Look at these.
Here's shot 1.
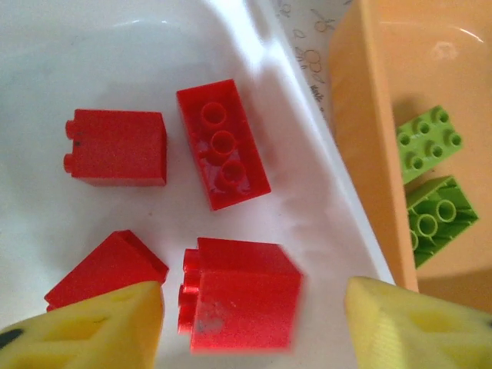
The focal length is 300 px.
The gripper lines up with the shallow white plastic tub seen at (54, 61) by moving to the left.
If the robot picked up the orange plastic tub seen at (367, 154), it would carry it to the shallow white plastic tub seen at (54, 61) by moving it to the left in the frame.
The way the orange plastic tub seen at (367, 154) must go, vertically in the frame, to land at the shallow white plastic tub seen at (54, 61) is up.
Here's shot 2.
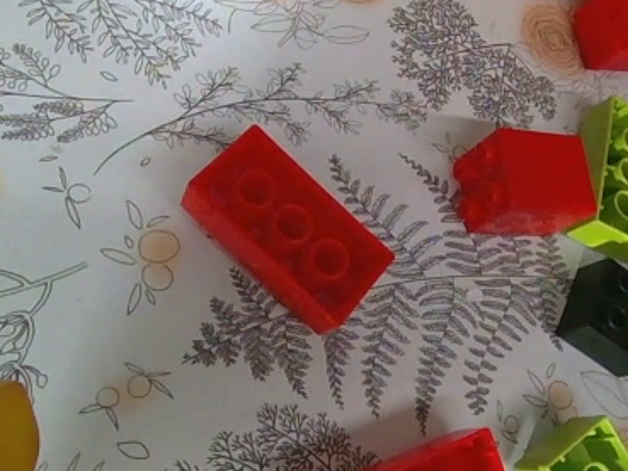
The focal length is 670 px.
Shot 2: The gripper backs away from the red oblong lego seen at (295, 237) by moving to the right.
